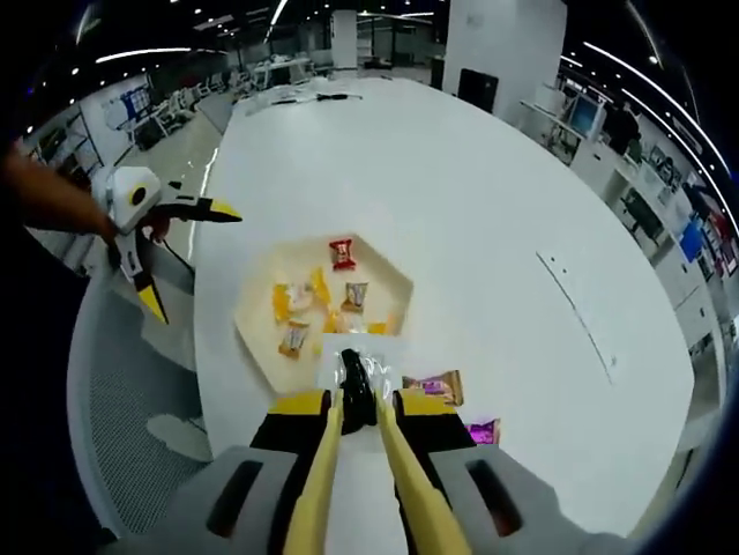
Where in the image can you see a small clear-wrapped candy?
[353, 379]

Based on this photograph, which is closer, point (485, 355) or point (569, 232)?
point (485, 355)

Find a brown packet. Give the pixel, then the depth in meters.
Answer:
(437, 387), 0.233 meters

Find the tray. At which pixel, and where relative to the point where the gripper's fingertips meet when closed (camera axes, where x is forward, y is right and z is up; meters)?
(258, 327), offset (0.157, -0.147, -0.003)

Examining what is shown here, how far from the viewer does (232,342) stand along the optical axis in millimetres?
279

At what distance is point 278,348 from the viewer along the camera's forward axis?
0.269 m

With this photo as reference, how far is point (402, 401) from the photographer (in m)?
0.091

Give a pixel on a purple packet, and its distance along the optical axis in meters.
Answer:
(483, 434), 0.203 meters

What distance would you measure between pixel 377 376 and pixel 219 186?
0.569 metres

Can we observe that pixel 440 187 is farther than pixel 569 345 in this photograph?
Yes

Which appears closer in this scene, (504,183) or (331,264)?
(331,264)

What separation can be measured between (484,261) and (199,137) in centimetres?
476.6

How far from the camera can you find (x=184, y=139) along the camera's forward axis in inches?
120.05

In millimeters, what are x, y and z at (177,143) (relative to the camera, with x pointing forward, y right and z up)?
(2972, -3515, 2570)

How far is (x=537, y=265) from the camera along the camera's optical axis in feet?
1.157

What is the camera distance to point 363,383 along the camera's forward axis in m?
0.134

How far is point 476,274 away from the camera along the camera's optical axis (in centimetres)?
34.0

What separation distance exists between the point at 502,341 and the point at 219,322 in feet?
1.268

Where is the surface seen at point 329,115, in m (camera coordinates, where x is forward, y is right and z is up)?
(0.726, -0.129, 0.601)

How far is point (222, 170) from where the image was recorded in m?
0.526

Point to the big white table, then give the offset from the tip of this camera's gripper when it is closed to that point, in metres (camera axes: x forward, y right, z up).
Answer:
(485, 197), offset (0.324, 0.244, 0.235)

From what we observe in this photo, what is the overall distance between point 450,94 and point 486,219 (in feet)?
9.556
